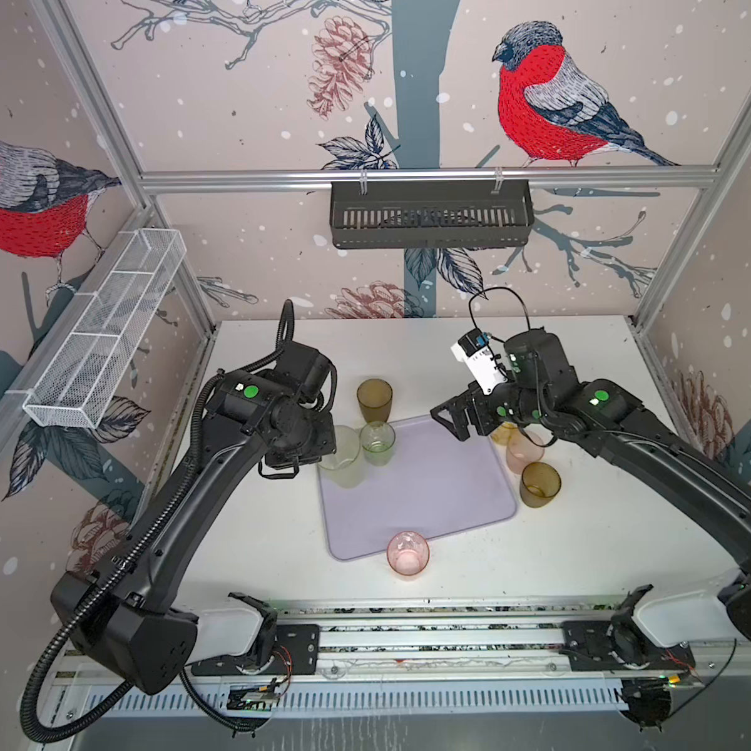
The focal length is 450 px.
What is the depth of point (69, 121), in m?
0.779
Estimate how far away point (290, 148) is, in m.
0.909
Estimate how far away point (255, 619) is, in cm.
62.7
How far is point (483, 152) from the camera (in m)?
0.937
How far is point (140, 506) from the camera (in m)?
0.954
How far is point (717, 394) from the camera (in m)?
0.965
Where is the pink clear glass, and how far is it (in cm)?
(408, 555), 83.8 cm
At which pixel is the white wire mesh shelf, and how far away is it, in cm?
(77, 384), 71.5 cm
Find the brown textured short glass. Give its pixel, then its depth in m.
(539, 483), 0.899 m
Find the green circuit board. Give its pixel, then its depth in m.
(236, 698), 0.713 m
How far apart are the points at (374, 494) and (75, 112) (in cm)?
88.2
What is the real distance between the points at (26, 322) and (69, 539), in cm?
36.9
